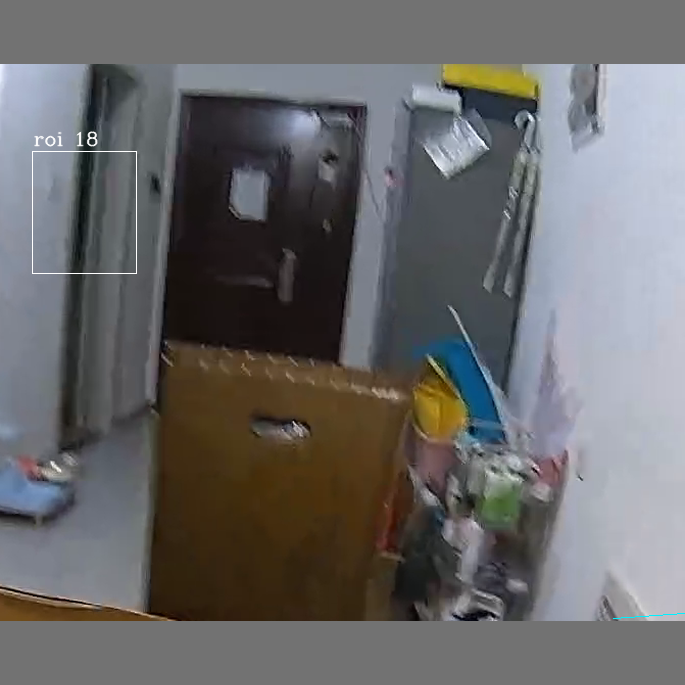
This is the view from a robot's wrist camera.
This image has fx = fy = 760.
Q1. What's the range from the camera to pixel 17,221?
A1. 2.85 m

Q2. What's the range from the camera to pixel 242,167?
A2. 4.72 m

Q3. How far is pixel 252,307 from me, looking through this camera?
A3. 4.80 m

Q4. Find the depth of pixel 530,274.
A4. 2.82 m

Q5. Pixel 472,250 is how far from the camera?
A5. 2.97 m

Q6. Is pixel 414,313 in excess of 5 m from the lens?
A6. no

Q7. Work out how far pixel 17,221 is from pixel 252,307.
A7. 2.10 m

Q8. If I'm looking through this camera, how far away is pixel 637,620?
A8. 1.19 m

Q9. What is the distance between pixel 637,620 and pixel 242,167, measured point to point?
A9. 4.02 m

